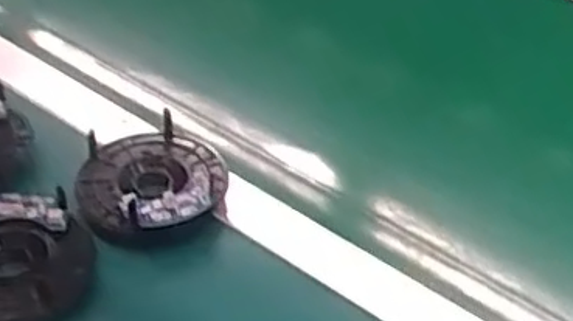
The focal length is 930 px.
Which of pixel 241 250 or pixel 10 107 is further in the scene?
pixel 10 107

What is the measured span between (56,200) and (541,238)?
0.60m

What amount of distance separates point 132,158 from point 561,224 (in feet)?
1.73

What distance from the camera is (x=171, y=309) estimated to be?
0.57 meters

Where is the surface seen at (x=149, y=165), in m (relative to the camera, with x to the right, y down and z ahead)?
(-0.096, 0.003, 0.650)

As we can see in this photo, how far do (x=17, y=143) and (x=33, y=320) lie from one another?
16.0 cm

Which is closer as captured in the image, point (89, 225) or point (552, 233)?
point (89, 225)

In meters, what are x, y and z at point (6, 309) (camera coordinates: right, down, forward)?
(-0.170, 0.091, 0.559)

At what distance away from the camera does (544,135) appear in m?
0.97

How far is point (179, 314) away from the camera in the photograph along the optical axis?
565 mm

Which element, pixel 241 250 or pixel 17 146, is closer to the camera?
pixel 241 250

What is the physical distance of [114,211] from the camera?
2.016ft

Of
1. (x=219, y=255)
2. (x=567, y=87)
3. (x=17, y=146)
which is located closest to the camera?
(x=219, y=255)

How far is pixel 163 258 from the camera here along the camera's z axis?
59.5 centimetres

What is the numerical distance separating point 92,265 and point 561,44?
1.744 feet

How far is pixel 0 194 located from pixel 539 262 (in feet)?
2.07

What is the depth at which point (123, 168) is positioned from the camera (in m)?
0.65

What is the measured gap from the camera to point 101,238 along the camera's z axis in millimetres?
603

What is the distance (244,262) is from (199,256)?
3.0 cm

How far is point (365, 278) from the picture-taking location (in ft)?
2.53

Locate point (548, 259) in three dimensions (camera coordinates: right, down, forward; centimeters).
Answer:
(28.6, 10.8, 101.5)

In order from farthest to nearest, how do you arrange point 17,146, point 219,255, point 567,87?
point 567,87 > point 17,146 > point 219,255

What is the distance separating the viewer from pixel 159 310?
22.36 inches
